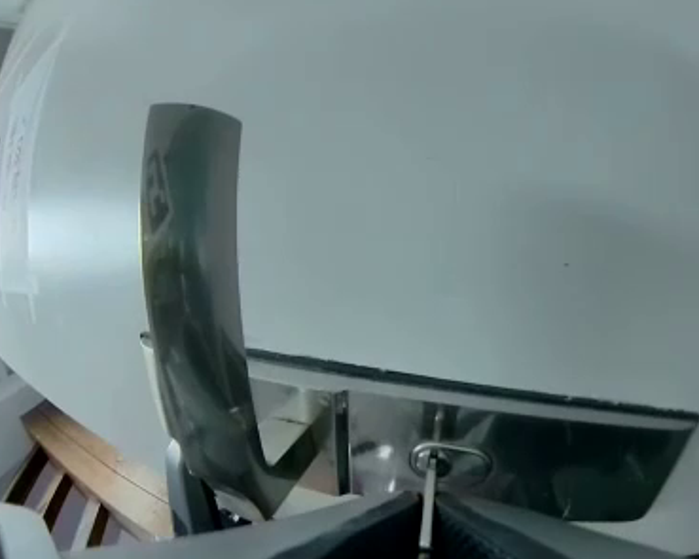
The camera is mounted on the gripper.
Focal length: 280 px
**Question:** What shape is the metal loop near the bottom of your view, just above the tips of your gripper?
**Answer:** Oval

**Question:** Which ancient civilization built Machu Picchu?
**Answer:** The Inca

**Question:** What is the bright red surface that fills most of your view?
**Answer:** It's not red; it's a pale grey-white surface.

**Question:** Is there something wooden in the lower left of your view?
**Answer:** Yes, there is a wooden slatted structure in the lower left.

**Question:** Tell me how far into the scene the spot at [540, 455] sits, measured from the camera. Answer in millimetres.
**Answer:** 101 mm.

